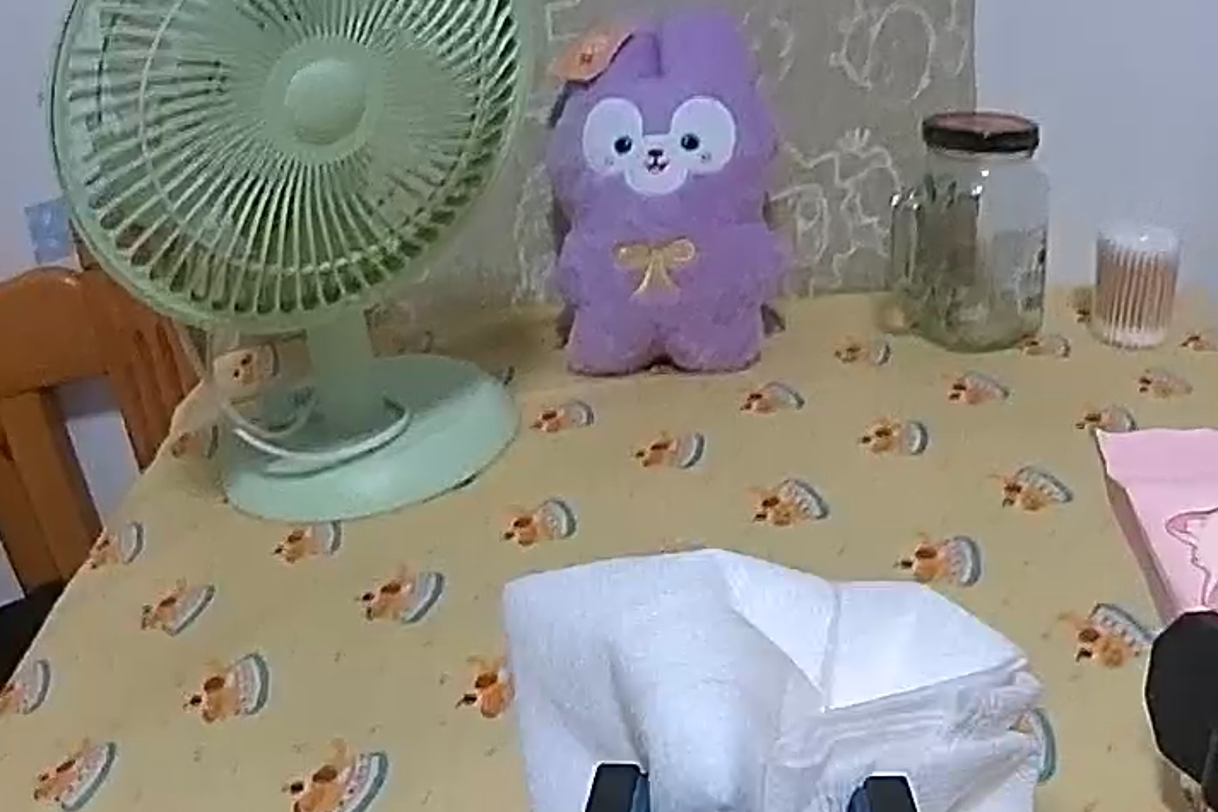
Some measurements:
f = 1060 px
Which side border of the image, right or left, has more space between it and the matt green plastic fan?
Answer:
Right.
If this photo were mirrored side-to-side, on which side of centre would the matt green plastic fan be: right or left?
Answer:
Right.
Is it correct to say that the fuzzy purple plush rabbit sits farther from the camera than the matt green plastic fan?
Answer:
Yes.
